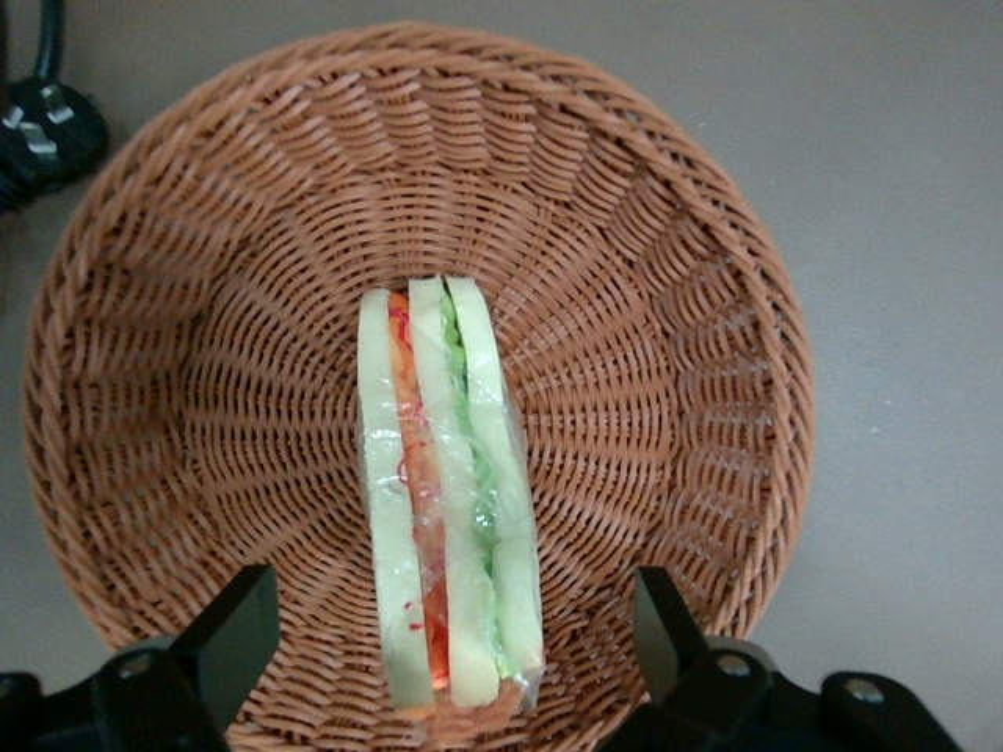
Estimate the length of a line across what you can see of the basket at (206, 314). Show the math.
Real size ≈ 28.6 cm
Edge pixels: (24, 387), (812, 387)
Apparent size = 812 - 24 = 788 px
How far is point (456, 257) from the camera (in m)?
0.25
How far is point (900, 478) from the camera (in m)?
0.28
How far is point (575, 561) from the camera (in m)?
0.27
